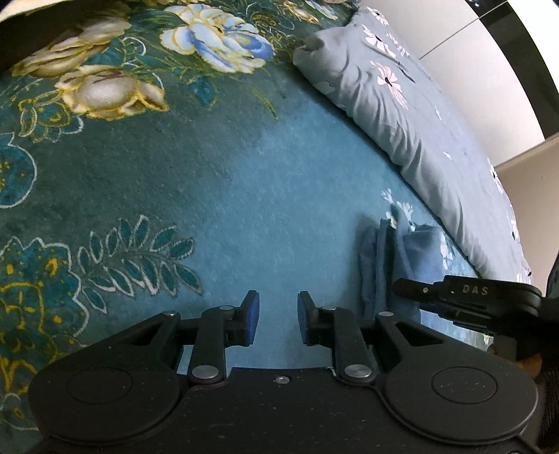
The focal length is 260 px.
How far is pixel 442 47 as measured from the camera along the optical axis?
1077mm

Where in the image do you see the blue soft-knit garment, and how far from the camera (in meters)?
(391, 265), 0.278 meters

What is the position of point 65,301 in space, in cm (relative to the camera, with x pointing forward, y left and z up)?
(13.0, 15.4, -4.9)

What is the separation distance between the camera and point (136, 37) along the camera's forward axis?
0.745 ft

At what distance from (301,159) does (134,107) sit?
0.659 ft

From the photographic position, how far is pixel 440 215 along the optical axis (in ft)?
1.506

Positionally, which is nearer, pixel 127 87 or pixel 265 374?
pixel 265 374

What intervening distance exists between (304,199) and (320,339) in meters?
0.204

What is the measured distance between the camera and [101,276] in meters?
0.153

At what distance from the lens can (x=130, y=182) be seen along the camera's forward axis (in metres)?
0.188

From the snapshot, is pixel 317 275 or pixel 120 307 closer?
pixel 120 307

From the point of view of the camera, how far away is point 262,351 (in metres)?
0.204

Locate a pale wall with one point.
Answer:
[489,77]

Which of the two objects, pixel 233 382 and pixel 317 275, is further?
pixel 317 275

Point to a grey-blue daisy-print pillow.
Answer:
(412,115)

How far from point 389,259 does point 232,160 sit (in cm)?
20.4

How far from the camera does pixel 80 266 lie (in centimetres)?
14.6

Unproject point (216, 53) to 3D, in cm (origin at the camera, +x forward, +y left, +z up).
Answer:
(29.4, 9.3, 25.0)

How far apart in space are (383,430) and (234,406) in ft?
0.107

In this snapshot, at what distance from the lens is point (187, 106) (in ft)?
0.796
